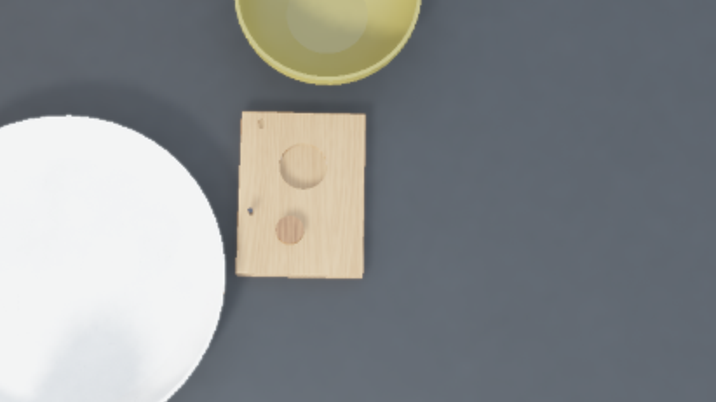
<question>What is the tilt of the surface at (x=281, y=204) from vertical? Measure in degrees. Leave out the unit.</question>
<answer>90</answer>
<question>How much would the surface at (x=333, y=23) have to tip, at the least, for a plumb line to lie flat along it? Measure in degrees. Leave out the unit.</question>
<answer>90</answer>
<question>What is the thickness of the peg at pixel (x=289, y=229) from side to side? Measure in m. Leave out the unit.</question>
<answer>0.02</answer>
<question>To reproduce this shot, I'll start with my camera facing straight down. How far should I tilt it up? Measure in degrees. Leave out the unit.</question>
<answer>15</answer>
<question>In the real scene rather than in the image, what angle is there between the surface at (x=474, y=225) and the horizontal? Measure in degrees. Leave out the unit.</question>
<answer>0</answer>
